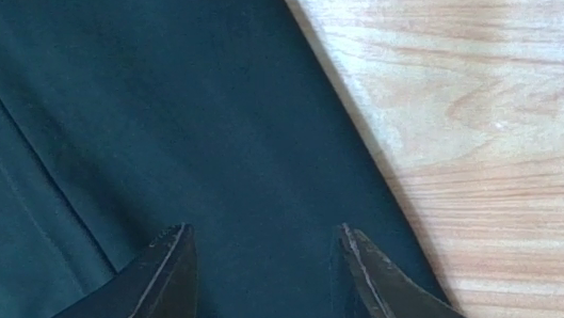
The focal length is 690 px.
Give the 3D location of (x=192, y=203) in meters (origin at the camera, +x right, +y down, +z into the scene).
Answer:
(-0.031, 0.015, 0.238)

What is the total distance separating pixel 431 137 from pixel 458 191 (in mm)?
19

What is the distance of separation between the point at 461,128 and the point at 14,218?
17.0 cm

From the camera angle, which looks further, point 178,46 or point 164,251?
point 178,46

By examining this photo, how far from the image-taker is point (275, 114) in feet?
0.711

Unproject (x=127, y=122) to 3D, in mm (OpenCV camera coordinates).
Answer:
(-53, -12, 233)

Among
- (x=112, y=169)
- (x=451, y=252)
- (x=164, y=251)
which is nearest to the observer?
(x=164, y=251)

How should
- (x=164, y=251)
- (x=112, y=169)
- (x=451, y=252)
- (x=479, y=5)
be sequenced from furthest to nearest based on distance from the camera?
(x=112, y=169)
(x=451, y=252)
(x=479, y=5)
(x=164, y=251)

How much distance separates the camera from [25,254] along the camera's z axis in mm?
267

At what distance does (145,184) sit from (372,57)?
0.091 m

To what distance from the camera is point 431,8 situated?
194mm

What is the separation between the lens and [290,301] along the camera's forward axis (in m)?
0.240

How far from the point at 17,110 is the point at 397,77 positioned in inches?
5.30

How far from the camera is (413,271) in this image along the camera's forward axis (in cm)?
22.1

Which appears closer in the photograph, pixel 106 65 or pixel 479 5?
pixel 479 5

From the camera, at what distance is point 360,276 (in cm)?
11.0

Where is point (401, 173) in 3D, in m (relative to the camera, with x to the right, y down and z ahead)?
(0.037, 0.004, 0.213)

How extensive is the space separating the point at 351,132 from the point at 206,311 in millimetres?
89

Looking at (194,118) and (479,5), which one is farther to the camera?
(194,118)

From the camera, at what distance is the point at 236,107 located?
0.220 m

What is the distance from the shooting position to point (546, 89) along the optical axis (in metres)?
0.193

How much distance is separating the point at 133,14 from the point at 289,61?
5.3 centimetres

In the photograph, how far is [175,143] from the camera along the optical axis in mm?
231
